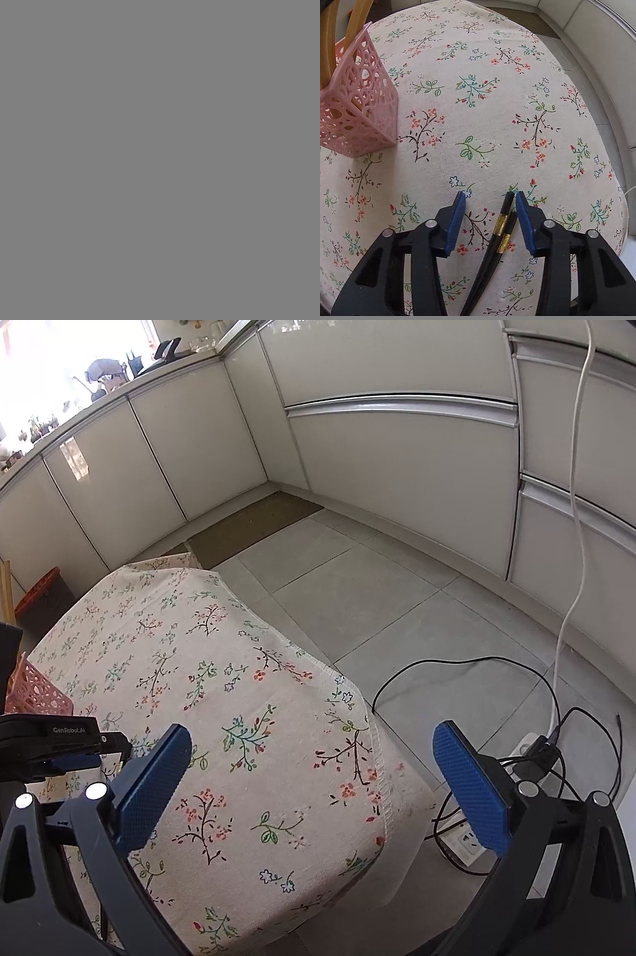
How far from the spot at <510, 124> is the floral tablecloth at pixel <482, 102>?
Around 3.8 cm.

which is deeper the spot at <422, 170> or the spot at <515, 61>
The spot at <515, 61>.

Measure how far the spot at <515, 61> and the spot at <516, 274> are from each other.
Around 26.1 cm.

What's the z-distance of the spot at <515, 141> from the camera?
Around 14.5 cm.

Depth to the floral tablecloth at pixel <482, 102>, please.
Around 15.2 cm.

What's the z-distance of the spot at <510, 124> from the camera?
Around 14.9 cm.

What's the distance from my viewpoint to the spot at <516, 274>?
Around 11.4 cm.

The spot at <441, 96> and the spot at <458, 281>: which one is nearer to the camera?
The spot at <458, 281>.

